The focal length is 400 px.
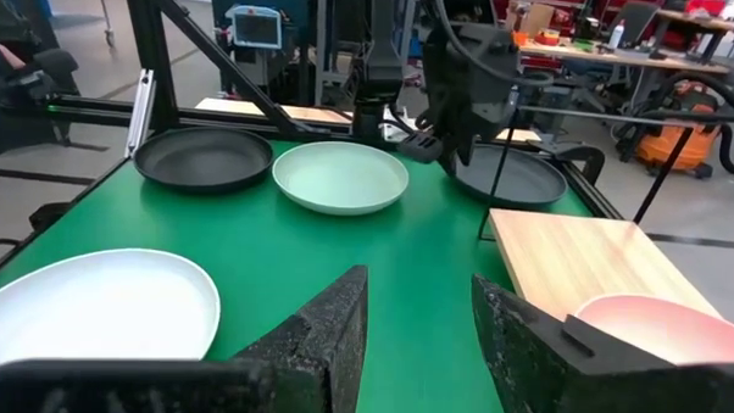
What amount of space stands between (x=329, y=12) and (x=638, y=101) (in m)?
2.400

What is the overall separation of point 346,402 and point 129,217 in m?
0.473

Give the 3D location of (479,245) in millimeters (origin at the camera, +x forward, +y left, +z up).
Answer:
(485, -140, -48)

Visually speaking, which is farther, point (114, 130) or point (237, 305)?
point (114, 130)

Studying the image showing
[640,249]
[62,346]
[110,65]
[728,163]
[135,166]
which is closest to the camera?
[62,346]

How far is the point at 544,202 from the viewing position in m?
0.551

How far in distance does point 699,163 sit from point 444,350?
3.157 meters

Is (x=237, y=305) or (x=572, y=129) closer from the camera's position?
(x=237, y=305)

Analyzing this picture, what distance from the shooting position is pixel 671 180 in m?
2.518

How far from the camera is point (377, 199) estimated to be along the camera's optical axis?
0.544 m

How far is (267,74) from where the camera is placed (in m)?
2.538

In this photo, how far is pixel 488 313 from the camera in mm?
89

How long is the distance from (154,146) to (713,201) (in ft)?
9.793

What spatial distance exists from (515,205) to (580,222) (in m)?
0.096

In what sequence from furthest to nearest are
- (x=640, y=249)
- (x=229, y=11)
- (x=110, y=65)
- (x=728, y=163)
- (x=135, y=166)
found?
(x=110, y=65), (x=728, y=163), (x=229, y=11), (x=135, y=166), (x=640, y=249)

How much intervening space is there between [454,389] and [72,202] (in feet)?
1.566

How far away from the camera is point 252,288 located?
0.387 m

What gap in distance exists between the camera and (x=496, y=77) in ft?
1.409

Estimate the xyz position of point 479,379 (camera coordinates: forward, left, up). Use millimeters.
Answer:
(326, -95, -146)

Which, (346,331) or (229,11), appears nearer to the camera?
(346,331)

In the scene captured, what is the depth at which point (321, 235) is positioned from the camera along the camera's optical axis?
47.0cm

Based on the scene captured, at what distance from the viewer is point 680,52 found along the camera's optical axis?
2.893 m

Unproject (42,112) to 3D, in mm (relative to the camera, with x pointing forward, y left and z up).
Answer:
(674, 548, 158)
